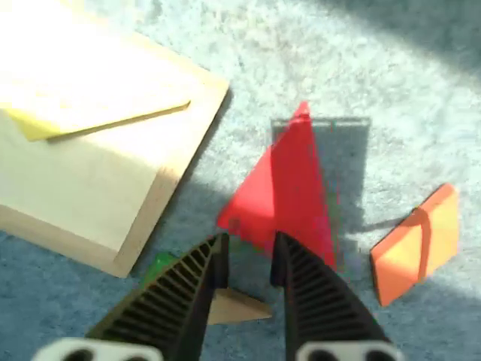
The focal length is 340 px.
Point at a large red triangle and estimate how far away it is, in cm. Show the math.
Location: (281, 195)
Opposite edges: (230, 199), (323, 185)
Size in pixels = sqrt((323 - 230)**2 + (199 - 185)**2) = 94 px
Actual size ~ 4.1 cm
Depth = focal length * actual size / size in pixels = 340 * 4.1 / 94 = 14.8 cm
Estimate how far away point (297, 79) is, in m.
0.122
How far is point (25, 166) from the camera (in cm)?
15.0
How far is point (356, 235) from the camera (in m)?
0.160
